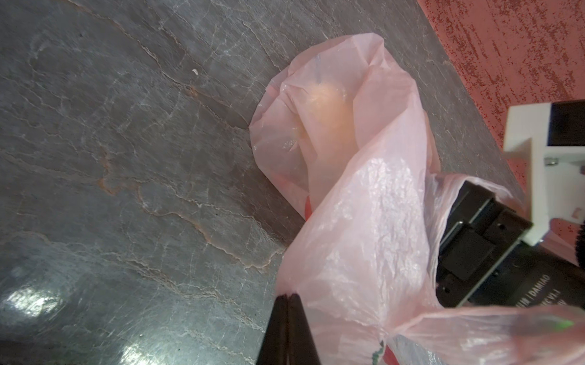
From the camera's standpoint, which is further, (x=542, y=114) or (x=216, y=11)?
(x=216, y=11)

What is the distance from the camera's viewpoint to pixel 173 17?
20.2 centimetres

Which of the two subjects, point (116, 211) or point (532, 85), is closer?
point (116, 211)

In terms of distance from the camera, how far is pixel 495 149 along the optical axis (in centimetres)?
56.6

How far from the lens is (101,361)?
0.478ft

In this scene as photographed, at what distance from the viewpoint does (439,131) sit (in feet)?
1.411

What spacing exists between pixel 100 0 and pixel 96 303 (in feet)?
0.711

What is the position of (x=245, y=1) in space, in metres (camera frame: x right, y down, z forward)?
(-0.053, -0.189, 0.245)

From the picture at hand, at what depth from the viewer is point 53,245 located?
0.464 ft

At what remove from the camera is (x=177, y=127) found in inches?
7.50

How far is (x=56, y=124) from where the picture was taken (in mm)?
150

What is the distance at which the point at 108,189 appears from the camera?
0.160 metres

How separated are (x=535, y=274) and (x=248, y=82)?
25.9 cm

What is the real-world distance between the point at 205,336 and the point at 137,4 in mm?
269

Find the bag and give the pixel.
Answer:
(367, 224)

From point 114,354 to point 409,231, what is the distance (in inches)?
8.10

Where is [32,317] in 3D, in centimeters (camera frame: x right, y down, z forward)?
(-16.0, 7.8, 13.3)
